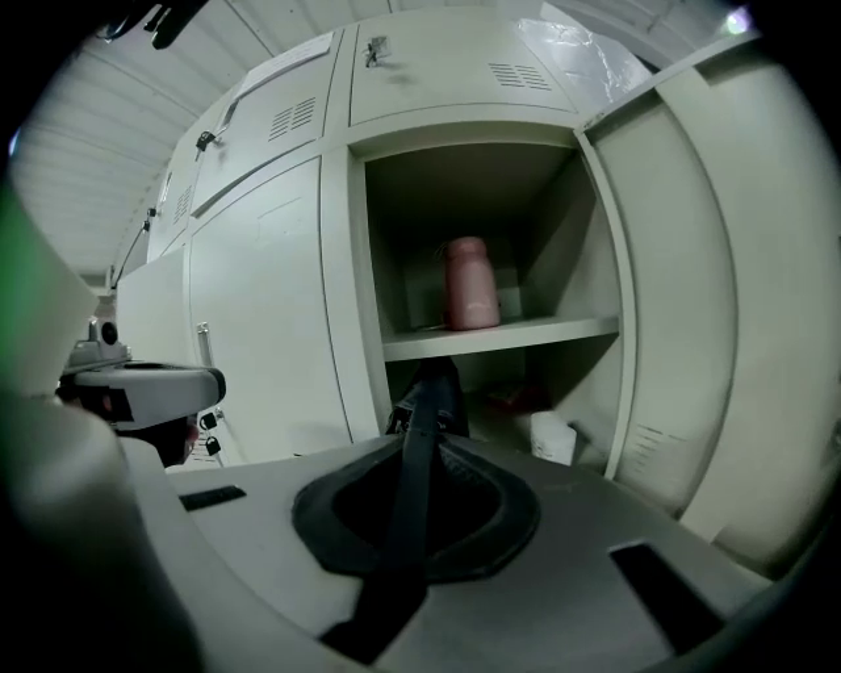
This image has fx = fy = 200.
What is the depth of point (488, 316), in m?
0.27
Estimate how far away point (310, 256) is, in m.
0.16
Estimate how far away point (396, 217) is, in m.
0.34
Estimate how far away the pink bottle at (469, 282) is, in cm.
28.8
